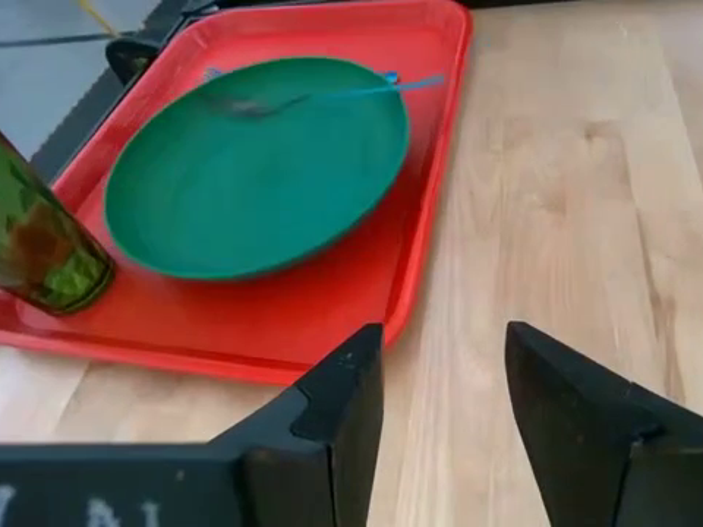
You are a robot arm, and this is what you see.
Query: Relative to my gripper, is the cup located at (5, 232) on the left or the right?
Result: left
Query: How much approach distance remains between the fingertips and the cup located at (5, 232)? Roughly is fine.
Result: 19 centimeters
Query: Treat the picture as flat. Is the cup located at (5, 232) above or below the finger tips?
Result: above
